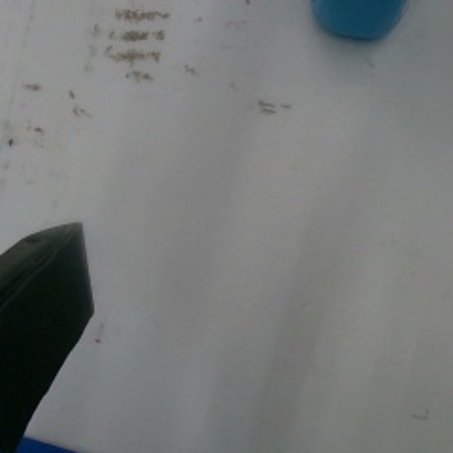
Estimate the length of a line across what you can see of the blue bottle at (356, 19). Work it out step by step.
Real size ~ 3.6 cm
Endpoints: (318, 19), (397, 19)
Apparent size = 397 - 318 = 79 px
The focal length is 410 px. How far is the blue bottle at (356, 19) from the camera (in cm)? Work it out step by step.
Distance from the camera = focal length * real size / apparent size = 410 * 3.6 / 79 = 18.7 cm
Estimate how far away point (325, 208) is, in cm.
20.1
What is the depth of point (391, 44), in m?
0.201
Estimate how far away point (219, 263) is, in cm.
20.4
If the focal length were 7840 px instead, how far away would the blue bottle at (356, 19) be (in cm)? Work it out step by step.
Distance from the camera = focal length * real size / apparent size = 7840 * 3.6 / 79 = 357.3 cm
